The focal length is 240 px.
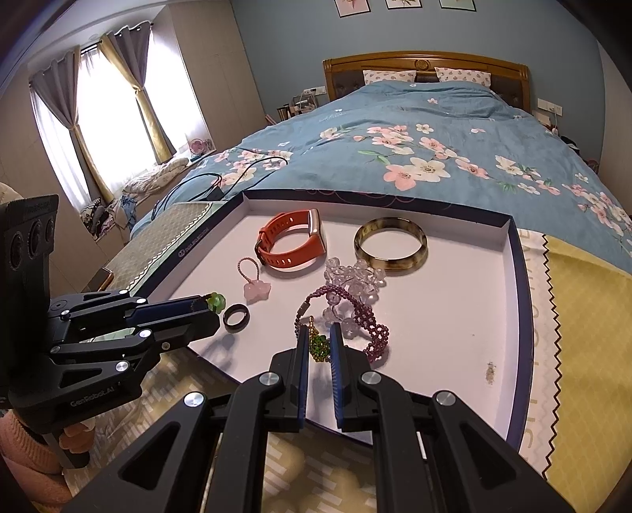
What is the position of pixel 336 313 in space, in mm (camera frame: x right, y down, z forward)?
(12, 26, 155)

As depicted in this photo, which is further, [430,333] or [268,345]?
[268,345]

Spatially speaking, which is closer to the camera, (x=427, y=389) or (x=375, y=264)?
(x=427, y=389)

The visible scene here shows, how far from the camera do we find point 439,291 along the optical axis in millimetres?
159

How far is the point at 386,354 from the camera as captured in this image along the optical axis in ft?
0.45

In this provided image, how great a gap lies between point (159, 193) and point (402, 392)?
90.06 inches

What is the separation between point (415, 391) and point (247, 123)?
2914 millimetres

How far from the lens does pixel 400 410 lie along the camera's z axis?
0.06 m

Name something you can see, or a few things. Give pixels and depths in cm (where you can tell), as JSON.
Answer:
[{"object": "pink star charm", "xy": [256, 290], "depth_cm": 19.1}, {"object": "green beaded pendant", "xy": [318, 347], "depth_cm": 13.0}, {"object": "purple bracelet", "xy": [365, 320]}]

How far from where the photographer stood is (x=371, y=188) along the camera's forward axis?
40.3 centimetres

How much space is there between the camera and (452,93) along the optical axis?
108.3 centimetres

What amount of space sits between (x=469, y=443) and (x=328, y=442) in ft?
0.27

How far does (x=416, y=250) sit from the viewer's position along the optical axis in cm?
18.9

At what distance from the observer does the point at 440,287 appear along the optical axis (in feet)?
0.53

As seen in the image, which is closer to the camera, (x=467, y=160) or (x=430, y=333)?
(x=430, y=333)

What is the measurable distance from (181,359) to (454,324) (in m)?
0.20

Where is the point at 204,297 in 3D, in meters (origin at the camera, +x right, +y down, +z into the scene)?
(-0.079, 0.017, 0.157)

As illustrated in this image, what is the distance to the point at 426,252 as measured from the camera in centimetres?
18.0
